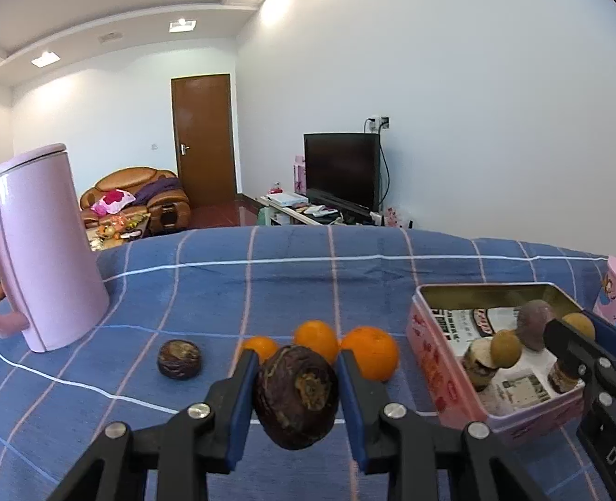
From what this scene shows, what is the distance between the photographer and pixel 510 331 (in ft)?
0.533

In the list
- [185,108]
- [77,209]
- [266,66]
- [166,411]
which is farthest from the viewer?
[185,108]

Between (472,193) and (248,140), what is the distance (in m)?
3.159

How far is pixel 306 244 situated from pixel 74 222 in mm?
271

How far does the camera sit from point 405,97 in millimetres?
1333

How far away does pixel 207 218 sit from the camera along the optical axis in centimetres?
344.0

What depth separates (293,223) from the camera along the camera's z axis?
201.9 cm

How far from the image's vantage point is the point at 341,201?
178.9cm

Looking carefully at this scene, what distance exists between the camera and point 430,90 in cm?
117.3

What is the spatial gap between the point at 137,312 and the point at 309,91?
232.3cm

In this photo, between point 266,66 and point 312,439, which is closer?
point 312,439

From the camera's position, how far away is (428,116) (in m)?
1.238

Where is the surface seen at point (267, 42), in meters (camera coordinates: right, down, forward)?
(-0.427, -2.404, 2.580)

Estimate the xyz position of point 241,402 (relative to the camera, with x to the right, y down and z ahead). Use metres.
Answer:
(-0.021, 0.047, 0.078)

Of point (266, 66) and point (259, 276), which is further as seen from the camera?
point (266, 66)

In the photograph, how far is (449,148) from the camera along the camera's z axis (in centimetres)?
118.2

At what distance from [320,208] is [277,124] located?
141.5cm

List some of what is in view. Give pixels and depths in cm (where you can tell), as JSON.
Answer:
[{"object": "checked blue cloth", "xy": [213, 266], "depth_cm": 30.4}, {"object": "pink kettle", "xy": [41, 252]}, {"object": "dark wrinkled fruit", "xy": [296, 398], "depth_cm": 9.1}]
